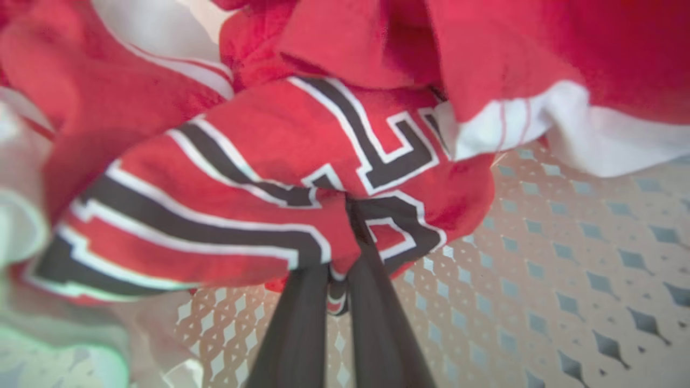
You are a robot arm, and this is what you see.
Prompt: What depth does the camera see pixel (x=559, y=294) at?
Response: 8.7 cm

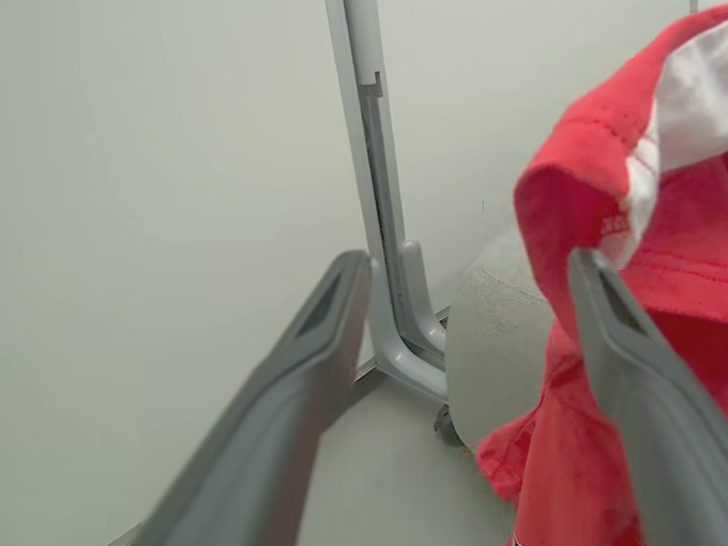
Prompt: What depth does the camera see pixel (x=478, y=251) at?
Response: 94.4 cm

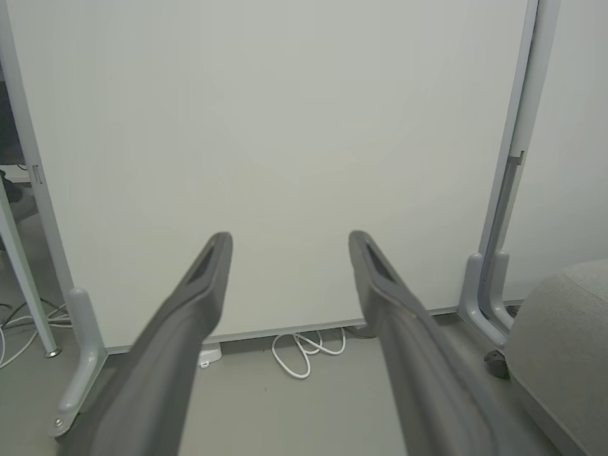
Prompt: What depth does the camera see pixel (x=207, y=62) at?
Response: 54.0 cm

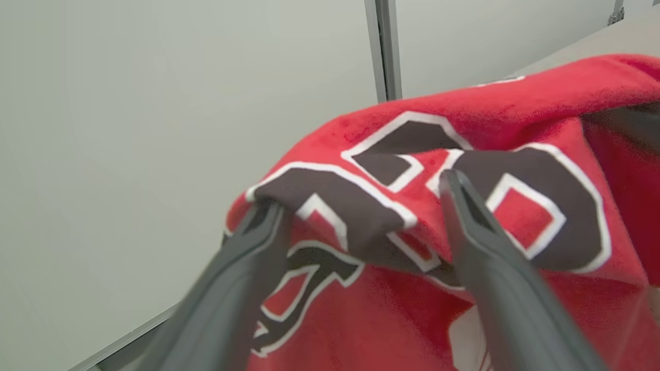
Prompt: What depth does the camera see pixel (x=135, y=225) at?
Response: 63.2 cm

